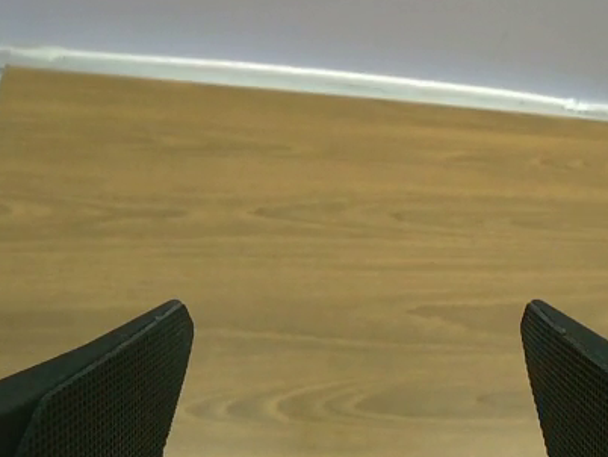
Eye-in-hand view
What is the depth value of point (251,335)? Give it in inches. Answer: 17.9
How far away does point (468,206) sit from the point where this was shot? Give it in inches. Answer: 21.1
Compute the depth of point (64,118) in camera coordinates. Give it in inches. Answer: 21.7
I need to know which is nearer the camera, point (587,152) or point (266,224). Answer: point (266,224)
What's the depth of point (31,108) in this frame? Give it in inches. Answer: 21.8
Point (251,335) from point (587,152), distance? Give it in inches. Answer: 15.4
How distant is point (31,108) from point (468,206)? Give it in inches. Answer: 15.8
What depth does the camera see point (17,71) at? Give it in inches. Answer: 22.7
